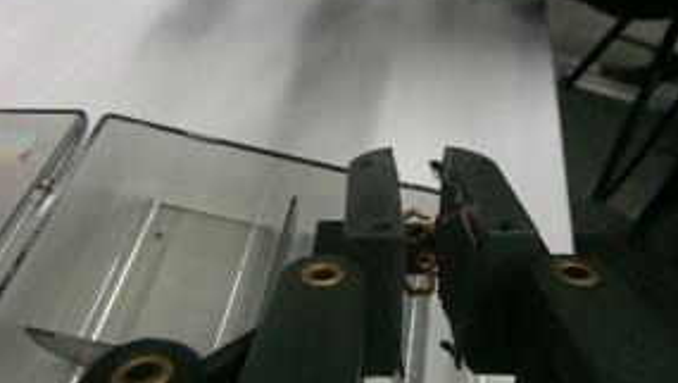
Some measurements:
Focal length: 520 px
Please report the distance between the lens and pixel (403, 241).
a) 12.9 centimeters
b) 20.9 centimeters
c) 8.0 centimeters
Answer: c
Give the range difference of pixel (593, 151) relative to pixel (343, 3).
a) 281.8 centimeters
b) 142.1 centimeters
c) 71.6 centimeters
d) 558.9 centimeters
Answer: c
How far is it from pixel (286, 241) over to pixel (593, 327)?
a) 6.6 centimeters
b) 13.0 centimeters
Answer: b
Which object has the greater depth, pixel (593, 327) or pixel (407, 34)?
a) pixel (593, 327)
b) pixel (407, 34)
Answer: b
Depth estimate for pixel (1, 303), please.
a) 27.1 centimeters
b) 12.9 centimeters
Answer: b
